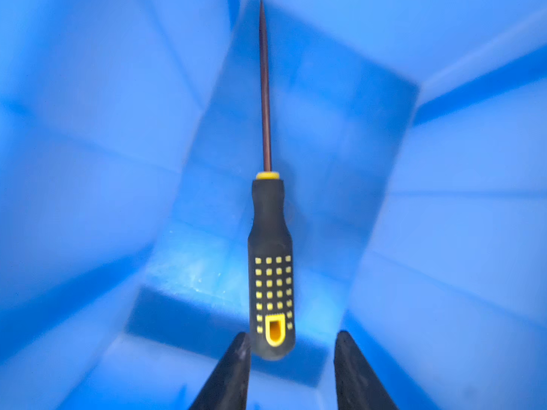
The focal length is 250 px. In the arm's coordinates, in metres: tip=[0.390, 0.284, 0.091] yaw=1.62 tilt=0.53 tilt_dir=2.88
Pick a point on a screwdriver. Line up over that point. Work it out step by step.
Screwdriver: at (269, 264)
Where the gripper would land: (282, 302)
Error right in the image ≈ -0.006 m
Error up in the image ≈ 0.018 m
Image right, in the arm's axes = (cos(yaw), sin(yaw)) = (cos(1.62), sin(1.62)) = (-0.049, 0.999)
Image up, in the arm's axes = (-sin(yaw), cos(yaw)) = (-0.999, -0.049)
Move = error right · image right + error up · image up = -0.006 · (-0.049, 0.999) + 0.018 · (-0.999, -0.049) = (-0.018, -0.007) m
New position = tip + move = (0.390, 0.284) + (-0.018, -0.007) = (0.372, 0.277) m
Length of the move = √((-0.018)² + (-0.007)²) = 0.019 m
Lined up before the move (within 0.02 m)? 0.019 < 0.02, so yes
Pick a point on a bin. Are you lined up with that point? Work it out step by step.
Bin: at (487, 156)
Where the gripper would land: (282, 302)
Error right in the image ≈ 0.081 m
Error up in the image ≈ 0.066 m
Image right, in the arm's axes = (cos(yaw), sin(yaw)) = (cos(1.62), sin(1.62)) = (-0.049, 0.999)
Image up, in the arm's axes = (-sin(yaw), cos(yaw)) = (-0.999, -0.049)
Move = error right · image right + error up · image up = 0.081 · (-0.049, 0.999) + 0.066 · (-0.999, -0.049) = (-0.070, 0.078) m
New position = tip + move = (0.390, 0.284) + (-0.070, 0.078) = (0.320, 0.362) m
Length of the move = √((-0.070)² + 0.078²) = 0.105 m
Lined up (within 0.02 m)? 0.105 ≥ 0.02, so no
